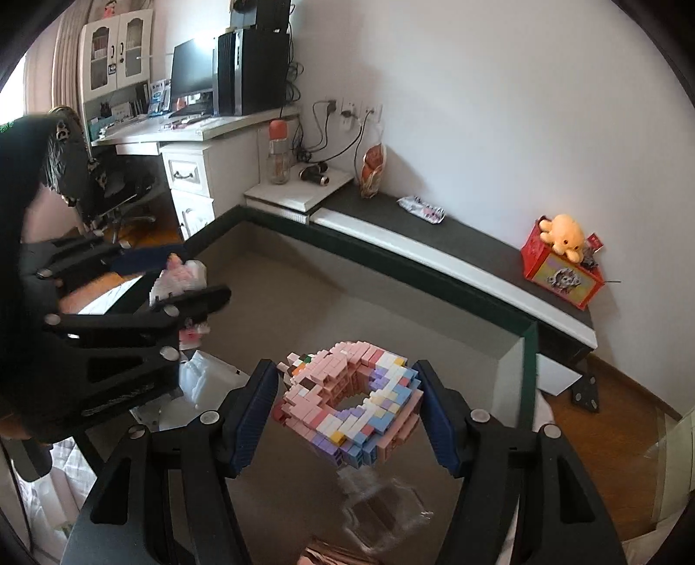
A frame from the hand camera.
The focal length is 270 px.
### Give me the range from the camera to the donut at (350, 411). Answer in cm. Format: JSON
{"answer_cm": 8.7}

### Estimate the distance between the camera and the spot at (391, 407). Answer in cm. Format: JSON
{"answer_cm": 8.7}

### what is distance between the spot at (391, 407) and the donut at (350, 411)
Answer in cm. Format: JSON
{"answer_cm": 1.4}

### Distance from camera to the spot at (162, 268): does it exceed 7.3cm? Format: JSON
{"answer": true}

